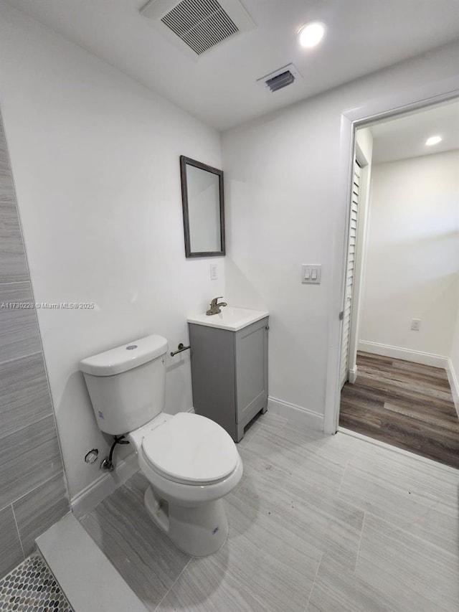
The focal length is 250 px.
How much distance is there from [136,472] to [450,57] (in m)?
2.70

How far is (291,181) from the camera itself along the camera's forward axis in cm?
164

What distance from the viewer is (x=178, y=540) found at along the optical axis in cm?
111

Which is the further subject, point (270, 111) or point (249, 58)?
point (270, 111)

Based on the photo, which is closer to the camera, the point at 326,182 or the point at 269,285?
the point at 326,182

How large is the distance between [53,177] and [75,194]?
96mm

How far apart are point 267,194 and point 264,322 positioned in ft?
2.99

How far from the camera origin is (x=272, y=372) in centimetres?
197

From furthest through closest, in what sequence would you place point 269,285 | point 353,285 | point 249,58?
point 353,285 > point 269,285 > point 249,58

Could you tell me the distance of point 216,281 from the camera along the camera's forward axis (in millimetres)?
2004

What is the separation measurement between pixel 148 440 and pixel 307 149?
6.07 ft

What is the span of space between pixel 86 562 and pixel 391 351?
10.7ft

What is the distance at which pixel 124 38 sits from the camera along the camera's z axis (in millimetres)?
1060

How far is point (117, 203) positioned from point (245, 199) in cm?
93

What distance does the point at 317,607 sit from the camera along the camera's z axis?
0.92 metres

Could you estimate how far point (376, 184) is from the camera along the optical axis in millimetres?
2859

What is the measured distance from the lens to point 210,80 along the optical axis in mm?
1327

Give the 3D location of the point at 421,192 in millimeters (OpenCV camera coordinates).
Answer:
(2018, -1192, 2627)

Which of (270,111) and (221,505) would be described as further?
(270,111)

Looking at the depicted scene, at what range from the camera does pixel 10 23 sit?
90 cm

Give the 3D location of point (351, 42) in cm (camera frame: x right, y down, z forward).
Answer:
(54, -116, 110)

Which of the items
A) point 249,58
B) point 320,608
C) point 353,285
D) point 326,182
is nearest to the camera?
point 320,608

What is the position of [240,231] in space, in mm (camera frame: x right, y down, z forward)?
(85, -573, 1919)
